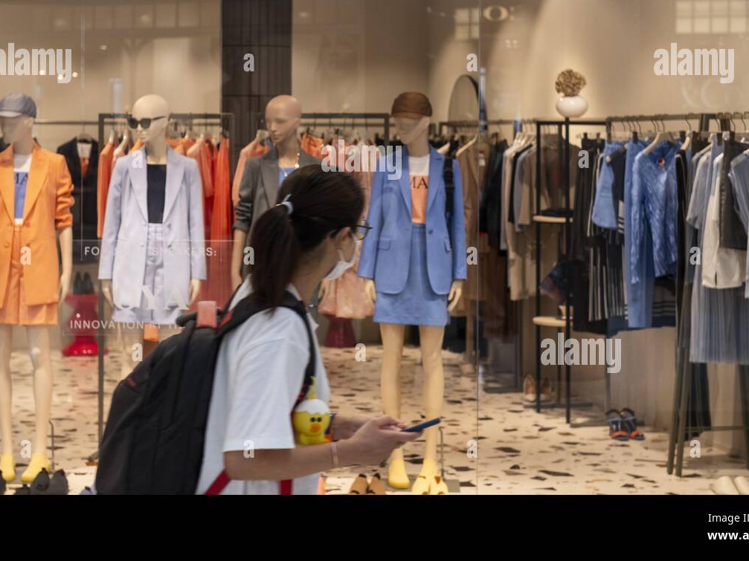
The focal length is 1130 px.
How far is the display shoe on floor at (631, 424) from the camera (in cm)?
476.6
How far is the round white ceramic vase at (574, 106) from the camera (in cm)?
478.1
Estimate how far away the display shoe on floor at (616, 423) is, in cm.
478.9
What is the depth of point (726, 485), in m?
4.668
